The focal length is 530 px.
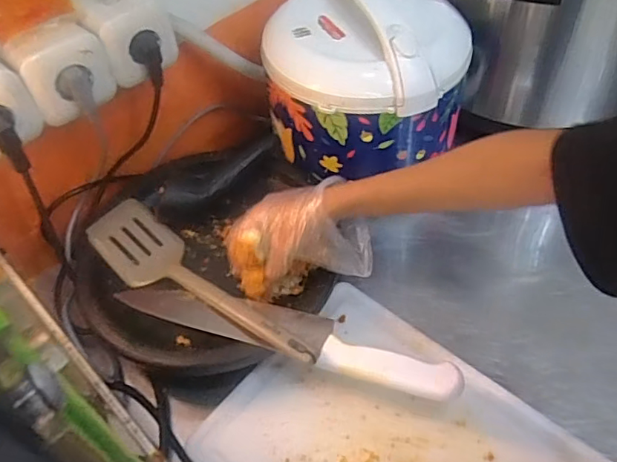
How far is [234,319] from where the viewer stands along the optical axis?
55.2 centimetres

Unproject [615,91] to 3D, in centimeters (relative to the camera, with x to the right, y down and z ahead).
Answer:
(40.6, -18.5, 67.2)

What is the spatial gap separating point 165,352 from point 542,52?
55.2 cm

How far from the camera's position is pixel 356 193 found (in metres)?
0.498

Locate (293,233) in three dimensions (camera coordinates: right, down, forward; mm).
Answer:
(-14, 1, 525)

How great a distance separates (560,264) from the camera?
0.642 meters

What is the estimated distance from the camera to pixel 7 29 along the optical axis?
48.2 centimetres

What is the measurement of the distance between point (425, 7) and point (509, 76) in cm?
16.1

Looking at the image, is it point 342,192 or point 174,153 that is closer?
point 342,192

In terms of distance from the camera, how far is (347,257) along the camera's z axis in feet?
1.755

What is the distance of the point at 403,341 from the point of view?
591 millimetres

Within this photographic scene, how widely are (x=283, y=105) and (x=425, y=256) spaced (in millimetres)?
259

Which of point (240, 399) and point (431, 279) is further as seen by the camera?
point (431, 279)

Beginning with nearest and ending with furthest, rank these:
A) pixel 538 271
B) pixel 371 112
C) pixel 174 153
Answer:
pixel 371 112 → pixel 538 271 → pixel 174 153

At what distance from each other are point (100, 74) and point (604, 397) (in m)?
0.601

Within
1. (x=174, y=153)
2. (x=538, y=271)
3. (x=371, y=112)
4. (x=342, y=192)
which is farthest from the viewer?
(x=174, y=153)

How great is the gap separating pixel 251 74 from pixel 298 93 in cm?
15.7

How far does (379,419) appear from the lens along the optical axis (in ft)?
1.779

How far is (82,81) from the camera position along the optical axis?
520 millimetres

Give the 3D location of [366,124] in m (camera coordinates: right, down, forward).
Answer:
(0.064, -0.118, 0.574)

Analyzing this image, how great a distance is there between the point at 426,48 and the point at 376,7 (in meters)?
0.085

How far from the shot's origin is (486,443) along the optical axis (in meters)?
0.517

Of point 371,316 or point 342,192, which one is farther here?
point 371,316
